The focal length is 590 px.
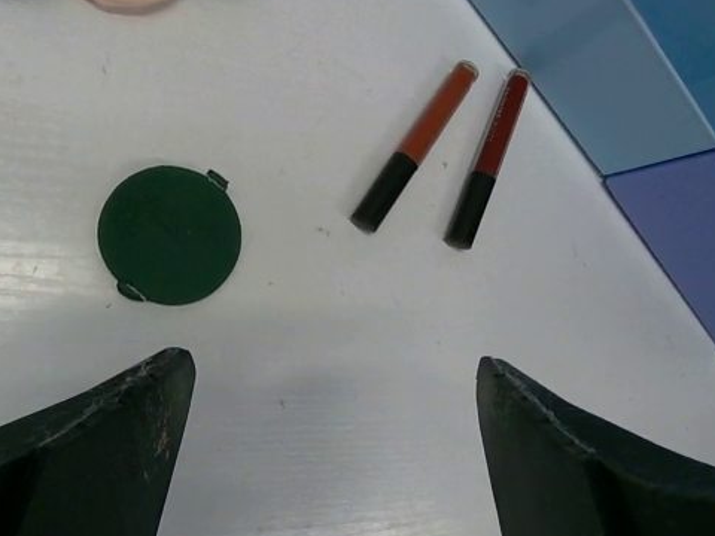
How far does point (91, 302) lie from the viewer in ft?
0.70

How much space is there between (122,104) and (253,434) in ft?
0.46

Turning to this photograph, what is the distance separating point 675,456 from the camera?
84 mm

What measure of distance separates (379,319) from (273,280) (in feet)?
0.18

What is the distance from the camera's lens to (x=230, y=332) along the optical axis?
0.777 ft

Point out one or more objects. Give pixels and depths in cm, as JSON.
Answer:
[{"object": "dark green disc", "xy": [172, 231], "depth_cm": 22.3}]

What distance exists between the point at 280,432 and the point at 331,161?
4.77 inches

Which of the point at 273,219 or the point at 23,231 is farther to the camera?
the point at 273,219

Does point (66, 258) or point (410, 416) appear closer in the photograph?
point (66, 258)

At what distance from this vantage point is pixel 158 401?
12.5 centimetres

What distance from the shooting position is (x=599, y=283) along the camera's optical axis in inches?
13.56

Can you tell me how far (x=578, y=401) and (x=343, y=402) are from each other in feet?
0.49

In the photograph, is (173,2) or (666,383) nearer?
(173,2)

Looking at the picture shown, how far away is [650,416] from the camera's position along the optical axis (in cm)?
35.8

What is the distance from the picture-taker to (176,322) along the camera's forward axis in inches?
8.95

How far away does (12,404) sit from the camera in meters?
0.20

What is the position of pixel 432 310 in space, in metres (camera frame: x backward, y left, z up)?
(-0.286, -0.037, -0.021)

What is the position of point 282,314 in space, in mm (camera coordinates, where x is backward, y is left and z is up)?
(-249, 32, -20)
